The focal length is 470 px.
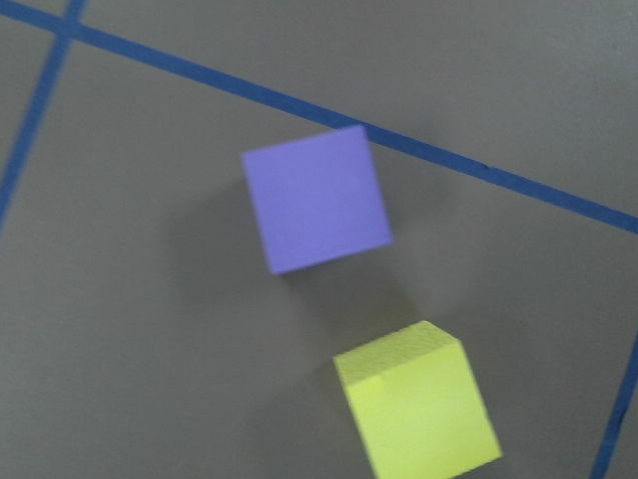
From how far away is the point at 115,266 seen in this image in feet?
0.899

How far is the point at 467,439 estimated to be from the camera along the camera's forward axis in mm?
215

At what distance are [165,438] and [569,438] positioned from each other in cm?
24.8

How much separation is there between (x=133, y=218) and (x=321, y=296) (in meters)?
0.120

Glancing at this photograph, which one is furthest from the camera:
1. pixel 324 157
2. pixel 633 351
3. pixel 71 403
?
pixel 633 351

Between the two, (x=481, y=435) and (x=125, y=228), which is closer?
(x=481, y=435)

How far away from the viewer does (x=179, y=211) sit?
0.906 feet

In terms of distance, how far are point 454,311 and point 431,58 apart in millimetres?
155

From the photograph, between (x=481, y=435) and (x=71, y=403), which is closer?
(x=481, y=435)

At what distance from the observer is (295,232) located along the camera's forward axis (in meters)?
0.212

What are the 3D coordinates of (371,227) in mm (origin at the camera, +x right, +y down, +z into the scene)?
(24, -5, 213)

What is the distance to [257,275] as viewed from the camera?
279 millimetres

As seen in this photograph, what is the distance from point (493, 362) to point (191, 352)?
184 millimetres

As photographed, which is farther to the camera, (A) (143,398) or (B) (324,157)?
(A) (143,398)

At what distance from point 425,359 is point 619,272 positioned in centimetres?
16.5

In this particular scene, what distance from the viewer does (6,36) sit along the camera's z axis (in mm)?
270

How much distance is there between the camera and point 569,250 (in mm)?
290

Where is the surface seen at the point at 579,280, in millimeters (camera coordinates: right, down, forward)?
(163, 25, 291)

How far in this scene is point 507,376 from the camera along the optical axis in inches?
11.35

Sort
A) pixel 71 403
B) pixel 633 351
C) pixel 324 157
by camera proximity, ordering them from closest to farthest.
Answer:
pixel 324 157 < pixel 71 403 < pixel 633 351

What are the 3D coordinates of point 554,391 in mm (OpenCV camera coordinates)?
(147, 95, 290)

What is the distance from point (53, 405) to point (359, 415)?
0.185 meters

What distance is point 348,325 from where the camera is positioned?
0.282 meters
